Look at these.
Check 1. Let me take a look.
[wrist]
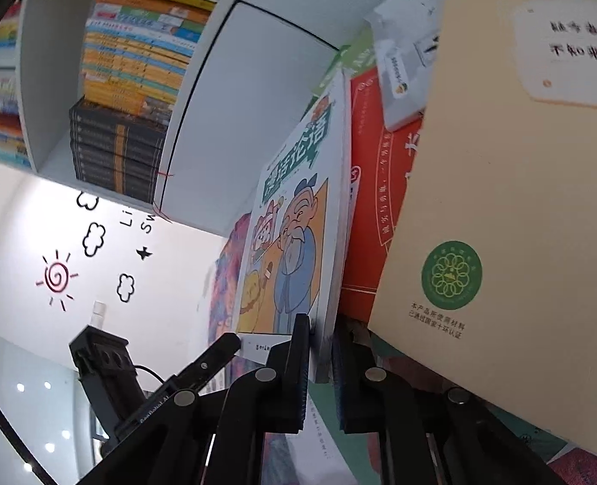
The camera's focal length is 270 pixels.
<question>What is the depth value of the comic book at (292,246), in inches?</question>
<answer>6.6 in</answer>
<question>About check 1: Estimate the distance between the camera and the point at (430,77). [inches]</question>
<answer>4.0 in</answer>
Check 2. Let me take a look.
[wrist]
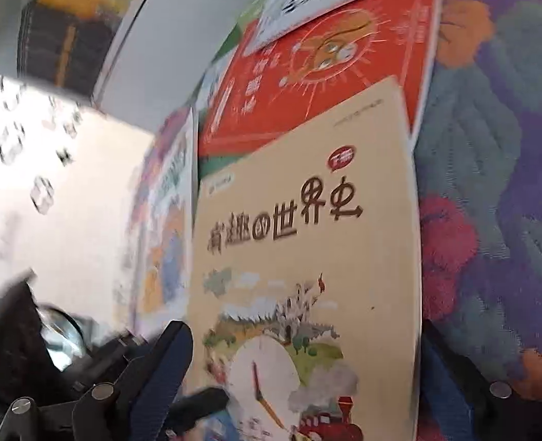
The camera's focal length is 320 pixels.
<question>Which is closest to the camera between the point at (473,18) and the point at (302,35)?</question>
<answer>The point at (473,18)</answer>
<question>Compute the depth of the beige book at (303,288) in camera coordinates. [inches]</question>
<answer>5.5 in</answer>
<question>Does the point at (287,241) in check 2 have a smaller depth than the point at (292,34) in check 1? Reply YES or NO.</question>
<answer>YES</answer>
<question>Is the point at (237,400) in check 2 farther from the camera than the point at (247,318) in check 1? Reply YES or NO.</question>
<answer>NO</answer>
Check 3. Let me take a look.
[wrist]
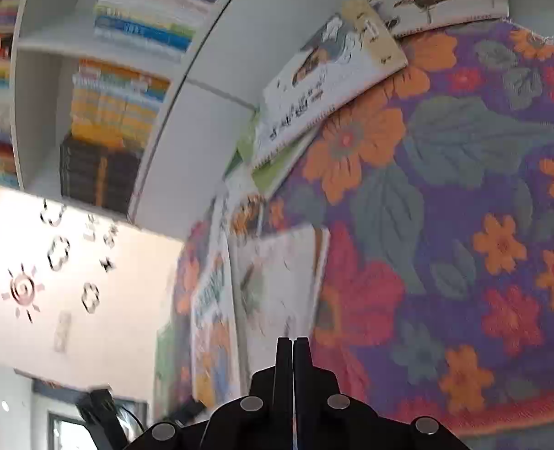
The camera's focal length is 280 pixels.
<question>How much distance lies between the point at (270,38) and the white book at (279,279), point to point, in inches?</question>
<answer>15.1 in</answer>
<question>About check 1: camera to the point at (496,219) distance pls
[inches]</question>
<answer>2.3 in</answer>
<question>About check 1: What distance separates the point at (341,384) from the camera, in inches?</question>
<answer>2.9 in</answer>
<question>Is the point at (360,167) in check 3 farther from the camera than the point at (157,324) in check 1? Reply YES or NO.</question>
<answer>NO</answer>
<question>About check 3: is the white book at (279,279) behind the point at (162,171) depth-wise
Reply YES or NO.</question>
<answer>NO</answer>
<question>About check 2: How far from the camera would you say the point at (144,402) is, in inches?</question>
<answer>2.8 in</answer>
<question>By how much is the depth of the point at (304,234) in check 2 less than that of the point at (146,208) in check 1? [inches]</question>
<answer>16.0 in</answer>
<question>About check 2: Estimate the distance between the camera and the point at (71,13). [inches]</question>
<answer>16.7 in</answer>
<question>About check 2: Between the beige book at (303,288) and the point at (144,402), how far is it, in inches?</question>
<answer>3.5 in</answer>
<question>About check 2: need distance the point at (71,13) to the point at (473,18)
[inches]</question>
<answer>25.9 in</answer>
